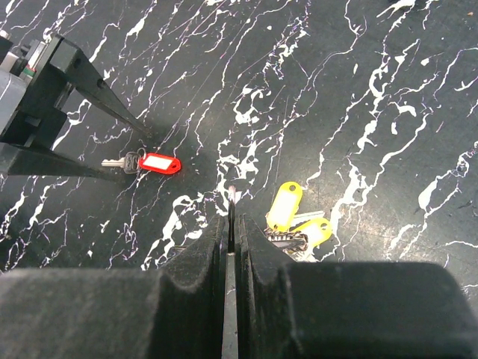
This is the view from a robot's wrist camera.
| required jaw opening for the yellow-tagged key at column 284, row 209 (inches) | 0.9 |
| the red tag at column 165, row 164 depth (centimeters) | 30.8 |
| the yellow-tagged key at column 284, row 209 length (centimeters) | 4.7 |
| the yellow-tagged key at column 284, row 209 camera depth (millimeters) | 274 |
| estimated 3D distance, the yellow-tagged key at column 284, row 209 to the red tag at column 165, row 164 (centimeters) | 13.2 |
